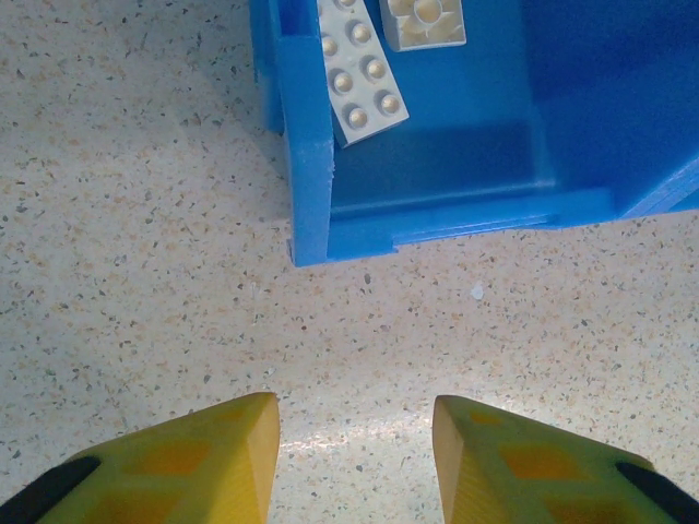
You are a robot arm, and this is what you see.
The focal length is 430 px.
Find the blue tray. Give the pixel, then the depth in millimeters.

(311, 164), 107 mm

